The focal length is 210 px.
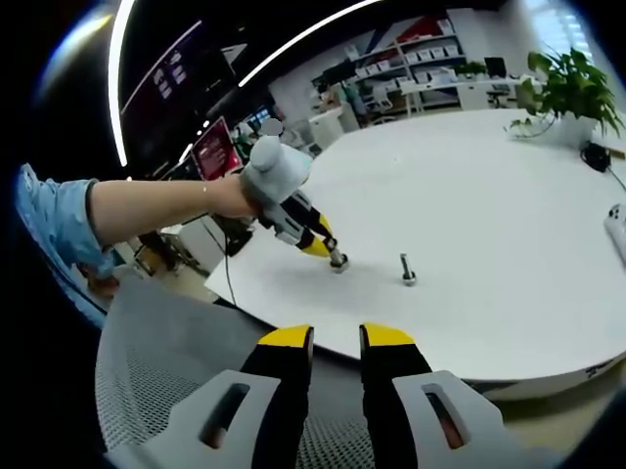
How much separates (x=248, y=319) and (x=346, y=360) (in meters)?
0.24

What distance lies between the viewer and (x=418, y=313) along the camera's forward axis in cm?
24.8

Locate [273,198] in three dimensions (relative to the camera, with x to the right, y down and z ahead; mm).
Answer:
(-66, -44, 244)

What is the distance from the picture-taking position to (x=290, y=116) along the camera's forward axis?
16.009 ft

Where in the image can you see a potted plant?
[567,83]

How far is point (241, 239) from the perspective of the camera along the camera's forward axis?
2.177 feet

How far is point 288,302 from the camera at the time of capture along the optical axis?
0.37 metres

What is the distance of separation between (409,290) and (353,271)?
4.41 inches

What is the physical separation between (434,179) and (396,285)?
0.31 meters

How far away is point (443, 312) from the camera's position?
230mm

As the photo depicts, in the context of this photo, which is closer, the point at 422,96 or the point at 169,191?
the point at 169,191

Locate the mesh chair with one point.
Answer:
(176, 362)

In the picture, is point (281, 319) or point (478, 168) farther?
point (478, 168)

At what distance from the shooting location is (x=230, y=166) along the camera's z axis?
78.0 centimetres

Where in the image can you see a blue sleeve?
(54, 239)

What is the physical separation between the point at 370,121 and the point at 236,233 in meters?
4.50

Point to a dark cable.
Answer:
(597, 156)

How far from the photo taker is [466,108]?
1975 millimetres

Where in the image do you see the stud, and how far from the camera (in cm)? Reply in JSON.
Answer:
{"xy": [407, 271], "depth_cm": 27.6}

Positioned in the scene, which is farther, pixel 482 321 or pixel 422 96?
pixel 422 96

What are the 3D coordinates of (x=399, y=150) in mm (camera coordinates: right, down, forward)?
(261, -305, 677)

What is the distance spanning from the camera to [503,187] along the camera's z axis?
1.058 ft

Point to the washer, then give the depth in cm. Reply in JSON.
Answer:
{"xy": [338, 262], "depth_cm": 36.9}
